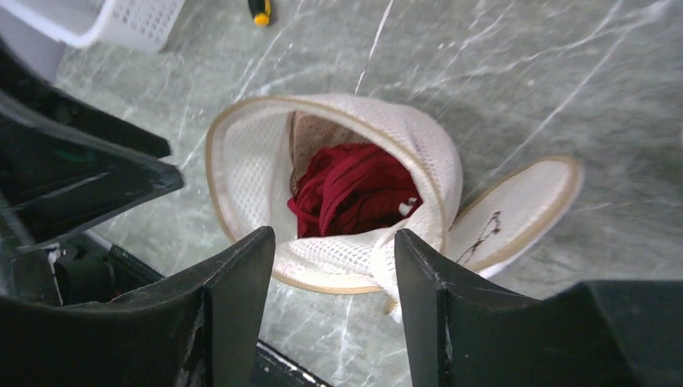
- The white basket at (131, 23): how far in front of the fingers, along the direction the hand points?
(A) 33.2 centimetres
(B) 65.8 centimetres
(C) 16.8 centimetres
(D) 130.3 centimetres
- A
- How far do the fingertips need to slide left or right to match up with the white basket at (131, 23)?
(A) left by 25.1 centimetres
(B) right by 25.1 centimetres
- A
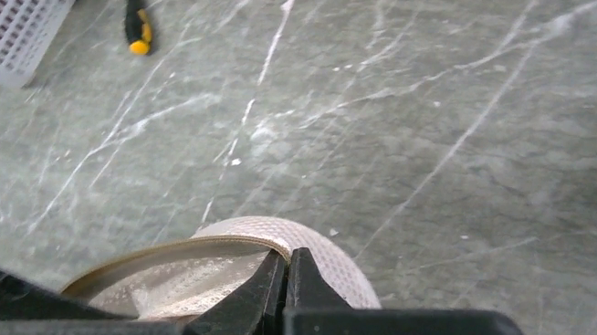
- The small screwdriver: how far in front of the fingers, along the direction the hand points?
(A) 32.3 centimetres
(B) 10.3 centimetres
(C) 15.0 centimetres
(D) 22.0 centimetres
- A
- How far do the fingertips need to slide left or right to match up with the small screwdriver?
(A) right by 17.1 centimetres
(B) left by 17.1 centimetres
- B
